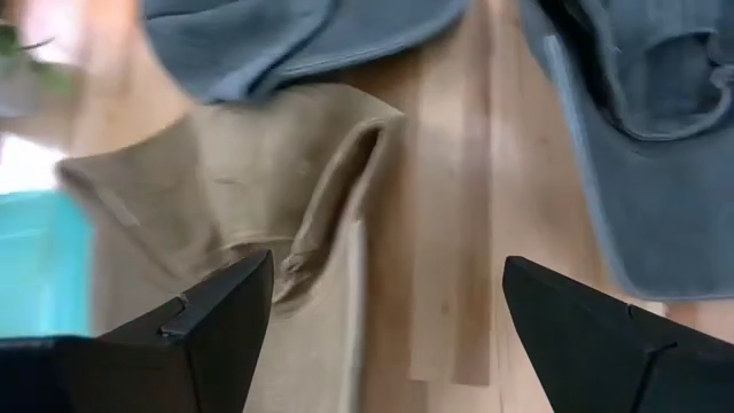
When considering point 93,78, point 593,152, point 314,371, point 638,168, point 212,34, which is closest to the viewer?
point 593,152

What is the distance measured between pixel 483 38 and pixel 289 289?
19.7cm

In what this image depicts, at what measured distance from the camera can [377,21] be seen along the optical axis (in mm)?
229

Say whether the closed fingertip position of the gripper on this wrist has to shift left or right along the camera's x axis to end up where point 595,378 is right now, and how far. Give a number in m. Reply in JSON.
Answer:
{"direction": "right", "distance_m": 0.034}

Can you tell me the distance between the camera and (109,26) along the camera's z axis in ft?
0.966

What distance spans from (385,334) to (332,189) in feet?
0.299

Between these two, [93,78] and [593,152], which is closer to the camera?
[593,152]

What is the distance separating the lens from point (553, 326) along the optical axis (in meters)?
0.083

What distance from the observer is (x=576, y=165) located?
210 millimetres

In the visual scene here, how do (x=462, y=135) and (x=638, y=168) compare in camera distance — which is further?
(x=462, y=135)

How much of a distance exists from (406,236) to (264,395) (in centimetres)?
12.9

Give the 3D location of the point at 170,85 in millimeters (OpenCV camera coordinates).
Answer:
(-148, -92, 273)

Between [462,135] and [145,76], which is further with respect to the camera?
[145,76]

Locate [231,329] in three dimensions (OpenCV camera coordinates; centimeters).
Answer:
(-2.7, 2.3, 7.2)

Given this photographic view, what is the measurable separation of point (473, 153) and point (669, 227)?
0.105 metres

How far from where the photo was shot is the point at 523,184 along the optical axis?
21.4 centimetres

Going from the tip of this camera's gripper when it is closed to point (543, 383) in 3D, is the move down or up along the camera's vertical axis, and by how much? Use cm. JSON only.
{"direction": "down", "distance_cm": 2.2}

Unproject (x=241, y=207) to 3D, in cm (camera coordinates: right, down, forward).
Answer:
(-7.6, -0.2, 22.0)

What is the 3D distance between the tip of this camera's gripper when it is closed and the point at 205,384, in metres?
0.061

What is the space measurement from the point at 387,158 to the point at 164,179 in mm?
156

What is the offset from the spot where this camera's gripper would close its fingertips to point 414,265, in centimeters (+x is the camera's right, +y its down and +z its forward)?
(1.6, 1.4, 10.9)

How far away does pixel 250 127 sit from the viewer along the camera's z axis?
0.220m

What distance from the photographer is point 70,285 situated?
0.266 m

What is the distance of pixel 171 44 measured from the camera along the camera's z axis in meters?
0.252

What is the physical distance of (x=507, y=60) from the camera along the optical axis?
227 mm

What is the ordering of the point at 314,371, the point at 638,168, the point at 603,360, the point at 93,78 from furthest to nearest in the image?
the point at 93,78
the point at 314,371
the point at 638,168
the point at 603,360

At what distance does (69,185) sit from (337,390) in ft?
0.629
